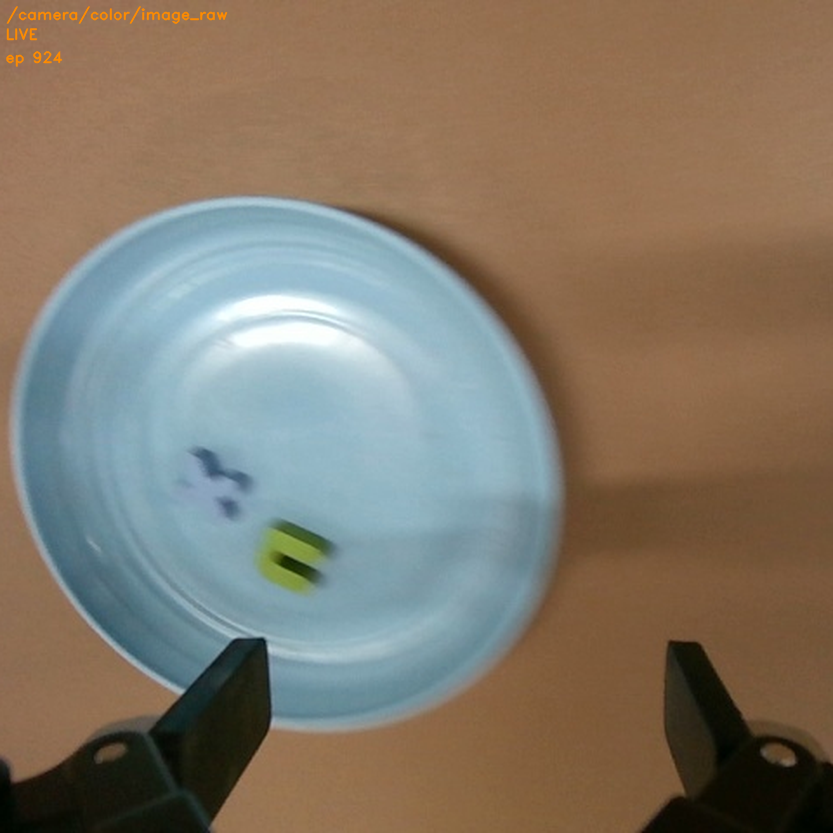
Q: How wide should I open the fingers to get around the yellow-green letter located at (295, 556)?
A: 1.0 inches
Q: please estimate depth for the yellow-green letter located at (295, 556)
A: 10.4 inches
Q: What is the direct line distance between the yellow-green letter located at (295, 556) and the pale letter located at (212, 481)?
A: 1.7 inches
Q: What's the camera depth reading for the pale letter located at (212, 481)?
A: 10.1 inches
